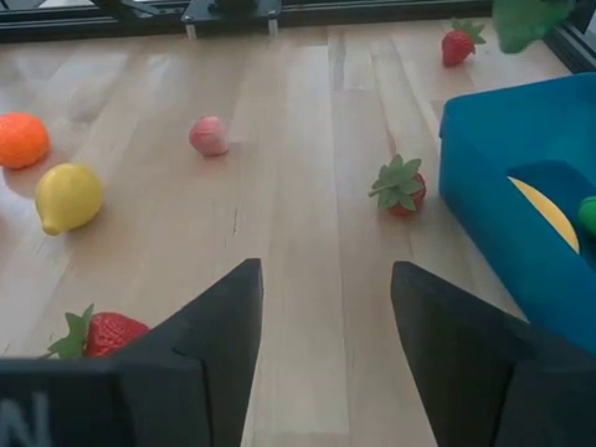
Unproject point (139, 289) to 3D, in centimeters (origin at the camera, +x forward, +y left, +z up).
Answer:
(26.0, 10.3, -4.3)

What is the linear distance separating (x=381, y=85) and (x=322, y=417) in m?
0.327

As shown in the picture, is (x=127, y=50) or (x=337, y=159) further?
(x=127, y=50)

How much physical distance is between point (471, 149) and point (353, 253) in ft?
0.318

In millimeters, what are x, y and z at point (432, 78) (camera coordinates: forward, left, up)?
(416, -138, 148)

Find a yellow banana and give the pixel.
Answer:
(543, 212)

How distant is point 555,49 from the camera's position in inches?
17.02

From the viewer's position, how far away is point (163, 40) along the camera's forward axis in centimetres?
52.4

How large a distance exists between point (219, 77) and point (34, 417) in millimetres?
454

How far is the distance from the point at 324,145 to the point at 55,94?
1.045 feet

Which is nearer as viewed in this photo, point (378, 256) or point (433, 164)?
point (378, 256)

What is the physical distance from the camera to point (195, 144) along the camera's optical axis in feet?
1.115

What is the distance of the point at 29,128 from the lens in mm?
345

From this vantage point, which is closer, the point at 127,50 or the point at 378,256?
the point at 378,256

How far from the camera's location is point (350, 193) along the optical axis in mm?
310

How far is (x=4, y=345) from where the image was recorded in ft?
0.775

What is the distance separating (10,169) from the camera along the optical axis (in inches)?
13.91

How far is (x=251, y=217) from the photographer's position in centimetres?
29.9
